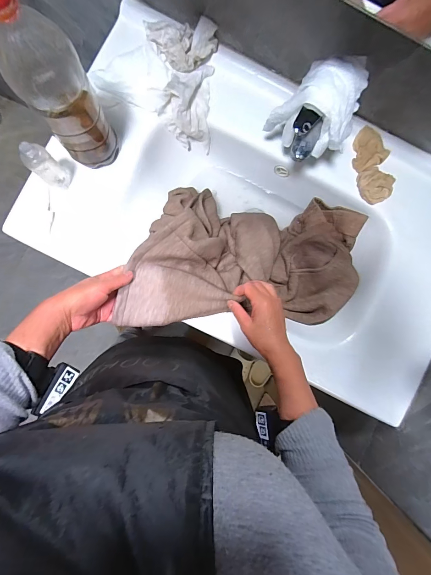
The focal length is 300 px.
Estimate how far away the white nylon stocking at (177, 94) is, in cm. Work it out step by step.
Edge pixels: (176, 22), (187, 150)
Physical size ≈ 23.5 cm
Apparent size = √((187 − 176)² + (150 − 22)²) = 128 px
Depth = focal length × physical size ÷ apparent size = 300 × 23.5 ÷ 128 = 55.1 cm
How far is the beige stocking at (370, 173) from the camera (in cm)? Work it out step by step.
Edge pixels: (364, 125), (379, 203)
Physical size ≈ 14.4 cm
Apparent size = √((379 − 364)² + (203 − 125)²) = 79 px
Depth = focal length × physical size ÷ apparent size = 300 × 14.4 ÷ 79 = 54.7 cm
